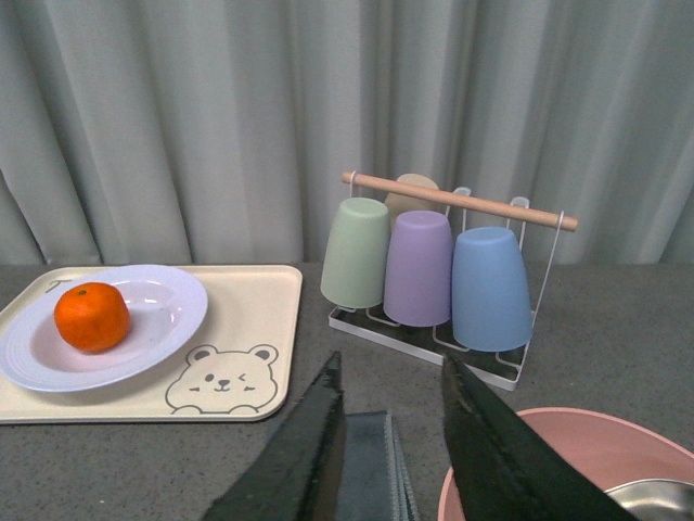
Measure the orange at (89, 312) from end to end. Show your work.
Real size ≈ 7.9 cm
Endpoints: (76, 286), (107, 348)
Size in the image = √((107 - 76)² + (348 - 286)²) = 69 px
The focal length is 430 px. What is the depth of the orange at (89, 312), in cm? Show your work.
Distance = focal length × real size / size in the image = 430 × 7.9 / 69 = 49.2 cm
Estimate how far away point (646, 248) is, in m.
0.672
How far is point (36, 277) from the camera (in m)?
0.650
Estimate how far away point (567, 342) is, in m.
0.525
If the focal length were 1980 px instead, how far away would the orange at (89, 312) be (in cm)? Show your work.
Distance = focal length × real size / size in the image = 1980 × 7.9 / 69 = 226.7 cm
